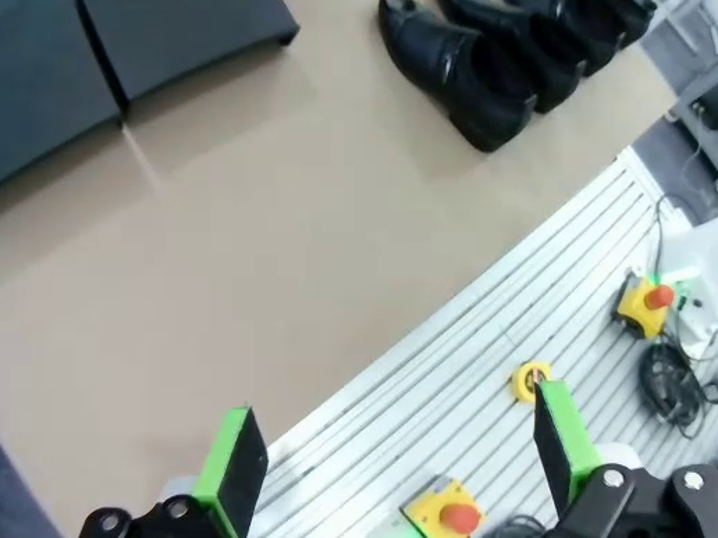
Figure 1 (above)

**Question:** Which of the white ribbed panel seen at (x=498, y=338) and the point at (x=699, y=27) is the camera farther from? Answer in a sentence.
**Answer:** The point at (x=699, y=27) sits farther back.

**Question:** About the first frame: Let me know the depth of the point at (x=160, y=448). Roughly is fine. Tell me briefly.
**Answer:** Roughly 0.43 meters.

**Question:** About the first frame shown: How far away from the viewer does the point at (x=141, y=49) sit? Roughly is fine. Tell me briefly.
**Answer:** About 0.46 meters.

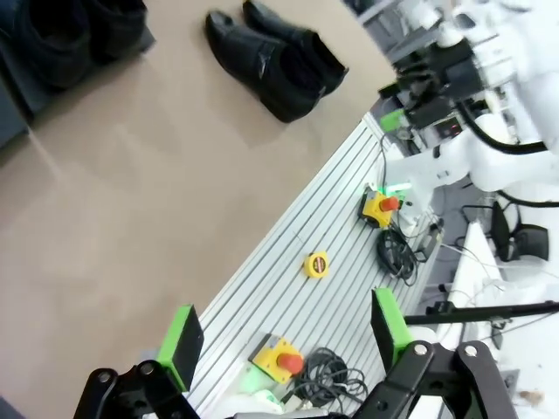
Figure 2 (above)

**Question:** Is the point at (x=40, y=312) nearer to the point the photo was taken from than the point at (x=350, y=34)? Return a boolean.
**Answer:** true

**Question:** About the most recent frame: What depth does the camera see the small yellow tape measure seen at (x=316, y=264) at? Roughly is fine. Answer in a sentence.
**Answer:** Its depth is about 0.73 meters.

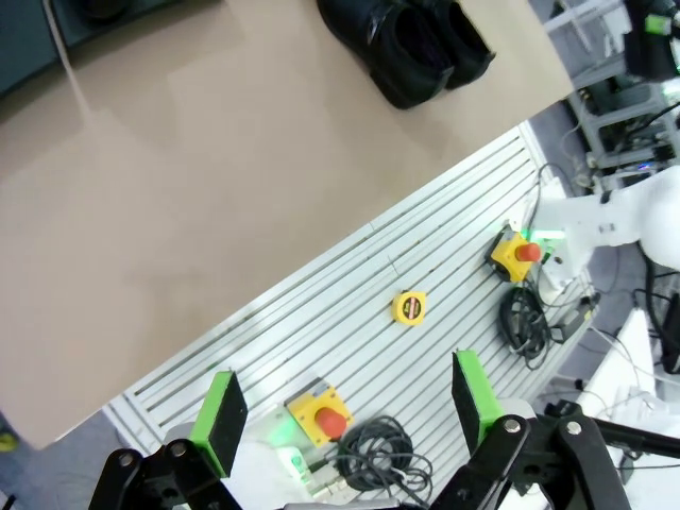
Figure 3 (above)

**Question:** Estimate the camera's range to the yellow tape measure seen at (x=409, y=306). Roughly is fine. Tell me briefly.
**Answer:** About 0.66 meters.

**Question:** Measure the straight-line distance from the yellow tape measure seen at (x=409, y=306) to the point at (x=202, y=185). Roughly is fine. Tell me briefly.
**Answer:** Somewhere around 0.40 meters.

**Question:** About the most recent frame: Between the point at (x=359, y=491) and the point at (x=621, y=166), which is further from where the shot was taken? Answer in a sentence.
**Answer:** The more distant is the point at (x=621, y=166).

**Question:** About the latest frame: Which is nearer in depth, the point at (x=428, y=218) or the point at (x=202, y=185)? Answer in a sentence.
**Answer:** The point at (x=202, y=185) is closer.

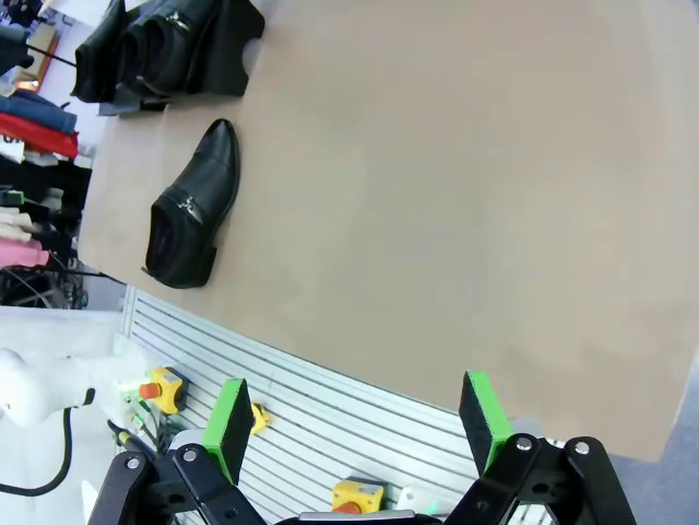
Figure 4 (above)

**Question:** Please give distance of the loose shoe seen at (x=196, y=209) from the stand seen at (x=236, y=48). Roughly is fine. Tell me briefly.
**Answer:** Estimated: 0.28 meters.

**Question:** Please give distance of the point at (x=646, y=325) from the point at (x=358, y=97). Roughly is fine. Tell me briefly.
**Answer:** Around 0.45 meters.

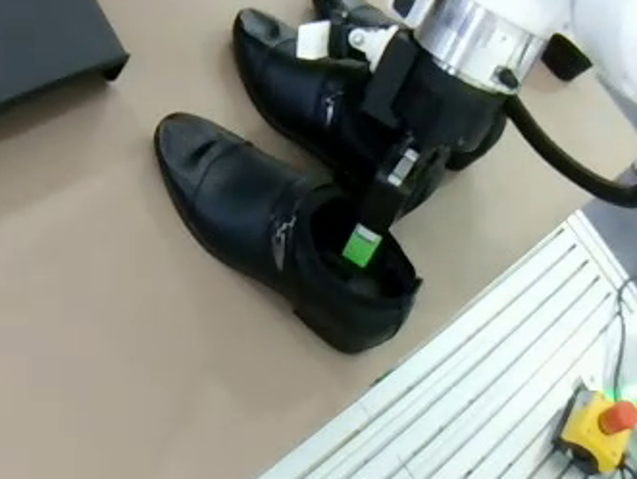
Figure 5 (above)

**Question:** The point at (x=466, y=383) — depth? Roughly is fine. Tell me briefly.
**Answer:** 0.82 meters, roughly.

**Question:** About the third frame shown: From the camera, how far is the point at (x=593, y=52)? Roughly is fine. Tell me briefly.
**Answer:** Roughly 2.33 meters.

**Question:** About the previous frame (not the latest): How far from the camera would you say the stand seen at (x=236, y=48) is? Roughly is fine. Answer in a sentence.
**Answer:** That's 0.56 meters.

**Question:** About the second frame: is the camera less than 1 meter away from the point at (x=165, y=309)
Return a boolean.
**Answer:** true

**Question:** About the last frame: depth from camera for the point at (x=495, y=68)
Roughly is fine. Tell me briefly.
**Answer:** 0.47 meters.

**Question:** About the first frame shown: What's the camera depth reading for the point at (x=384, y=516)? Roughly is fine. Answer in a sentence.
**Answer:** The point at (x=384, y=516) sits about 0.60 meters away.

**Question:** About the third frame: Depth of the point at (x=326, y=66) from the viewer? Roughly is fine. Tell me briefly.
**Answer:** Close to 0.48 meters.

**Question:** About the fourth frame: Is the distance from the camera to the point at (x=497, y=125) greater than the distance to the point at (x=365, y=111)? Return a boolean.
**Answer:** false

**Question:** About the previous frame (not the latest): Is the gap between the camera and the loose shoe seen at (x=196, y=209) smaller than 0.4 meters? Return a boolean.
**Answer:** false

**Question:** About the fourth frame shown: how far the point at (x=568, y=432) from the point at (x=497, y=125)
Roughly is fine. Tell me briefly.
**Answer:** About 0.35 meters apart.

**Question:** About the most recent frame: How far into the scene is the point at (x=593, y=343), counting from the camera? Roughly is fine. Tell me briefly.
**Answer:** Close to 0.94 meters.

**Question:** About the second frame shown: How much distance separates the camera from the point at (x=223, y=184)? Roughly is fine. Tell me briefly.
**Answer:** 0.50 meters from the camera.

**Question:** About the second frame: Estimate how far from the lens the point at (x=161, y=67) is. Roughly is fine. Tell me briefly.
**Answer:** Depth: 0.47 meters.

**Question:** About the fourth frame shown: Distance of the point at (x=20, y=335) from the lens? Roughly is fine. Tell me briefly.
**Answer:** Roughly 1.37 meters.

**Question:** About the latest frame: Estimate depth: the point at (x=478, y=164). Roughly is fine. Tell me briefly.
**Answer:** 0.79 meters.

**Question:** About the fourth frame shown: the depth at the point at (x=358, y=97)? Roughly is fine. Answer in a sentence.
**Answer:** I'd say 0.51 meters.

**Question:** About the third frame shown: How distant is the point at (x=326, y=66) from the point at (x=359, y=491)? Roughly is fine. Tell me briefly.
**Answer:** About 0.68 meters apart.

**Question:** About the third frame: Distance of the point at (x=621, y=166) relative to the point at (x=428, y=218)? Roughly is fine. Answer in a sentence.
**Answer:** It's about 2.28 meters.

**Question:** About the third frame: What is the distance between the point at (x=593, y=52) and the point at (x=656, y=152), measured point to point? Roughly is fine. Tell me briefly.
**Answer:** Close to 1.24 meters.

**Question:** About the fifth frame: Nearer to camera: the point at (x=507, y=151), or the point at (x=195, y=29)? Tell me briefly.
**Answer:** the point at (x=195, y=29)

